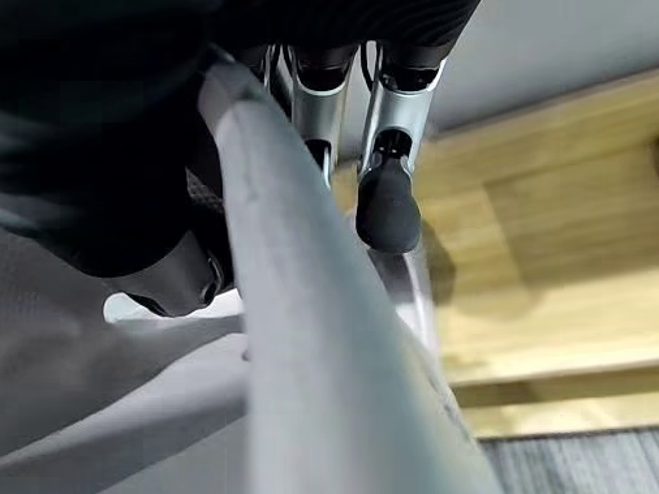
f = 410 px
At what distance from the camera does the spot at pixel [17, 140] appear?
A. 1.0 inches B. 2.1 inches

B.

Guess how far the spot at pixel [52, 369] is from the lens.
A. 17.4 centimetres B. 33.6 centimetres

A.

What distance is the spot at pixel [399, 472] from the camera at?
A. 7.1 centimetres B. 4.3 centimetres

B.

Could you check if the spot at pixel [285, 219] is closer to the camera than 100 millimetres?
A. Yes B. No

A.

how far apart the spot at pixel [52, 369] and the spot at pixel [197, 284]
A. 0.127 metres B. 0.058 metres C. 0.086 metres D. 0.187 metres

A.

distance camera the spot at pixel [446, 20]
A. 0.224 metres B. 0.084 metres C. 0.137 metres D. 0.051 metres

B.

